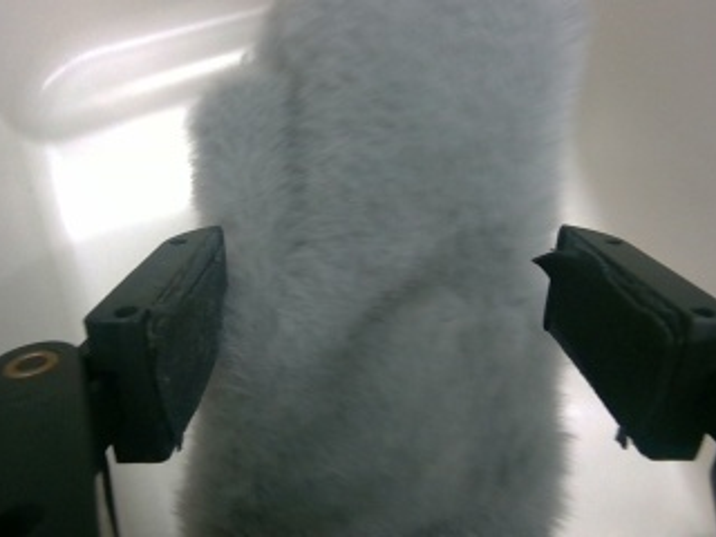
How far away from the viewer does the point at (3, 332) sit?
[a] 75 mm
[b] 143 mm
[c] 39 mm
b
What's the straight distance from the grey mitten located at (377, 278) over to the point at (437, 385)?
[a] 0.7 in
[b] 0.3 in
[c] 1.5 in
c
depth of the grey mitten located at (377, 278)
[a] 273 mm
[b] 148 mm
b
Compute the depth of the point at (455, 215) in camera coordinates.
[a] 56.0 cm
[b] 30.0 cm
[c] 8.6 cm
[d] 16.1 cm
d
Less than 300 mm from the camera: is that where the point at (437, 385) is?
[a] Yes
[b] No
a
